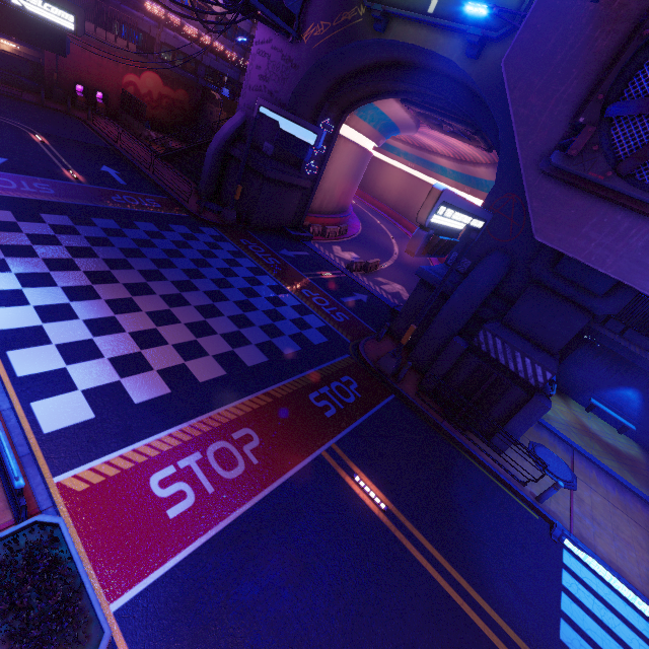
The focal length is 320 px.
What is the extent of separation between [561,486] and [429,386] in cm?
530

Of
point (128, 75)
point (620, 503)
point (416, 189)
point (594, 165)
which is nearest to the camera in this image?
point (594, 165)

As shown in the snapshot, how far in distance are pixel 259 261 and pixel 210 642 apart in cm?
1621

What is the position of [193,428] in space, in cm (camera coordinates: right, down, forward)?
(-337, 267, 834)

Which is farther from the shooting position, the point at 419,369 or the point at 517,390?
the point at 419,369

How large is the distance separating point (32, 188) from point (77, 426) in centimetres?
1402

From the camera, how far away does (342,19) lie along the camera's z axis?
16.7 metres

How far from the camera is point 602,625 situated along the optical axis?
8.55 meters

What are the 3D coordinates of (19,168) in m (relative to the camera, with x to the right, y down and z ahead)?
(-15.00, -7.66, 15.98)

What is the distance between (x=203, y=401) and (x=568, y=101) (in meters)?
12.4

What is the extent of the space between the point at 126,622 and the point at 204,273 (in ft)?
40.7

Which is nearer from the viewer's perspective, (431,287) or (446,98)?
(431,287)

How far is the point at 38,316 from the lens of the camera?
30.2ft

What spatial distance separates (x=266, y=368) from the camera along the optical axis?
37.3 ft

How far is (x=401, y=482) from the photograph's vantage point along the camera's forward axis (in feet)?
31.8

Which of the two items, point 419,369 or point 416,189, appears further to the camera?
point 416,189

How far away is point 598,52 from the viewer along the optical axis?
7758 mm

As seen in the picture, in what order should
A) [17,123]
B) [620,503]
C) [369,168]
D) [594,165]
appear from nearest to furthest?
[594,165], [620,503], [17,123], [369,168]

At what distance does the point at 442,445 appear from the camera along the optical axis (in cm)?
1190

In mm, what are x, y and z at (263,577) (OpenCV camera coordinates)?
(-1198, 4940, 6336)

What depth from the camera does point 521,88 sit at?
874 cm

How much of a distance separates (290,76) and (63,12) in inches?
446

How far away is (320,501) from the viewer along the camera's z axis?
320 inches
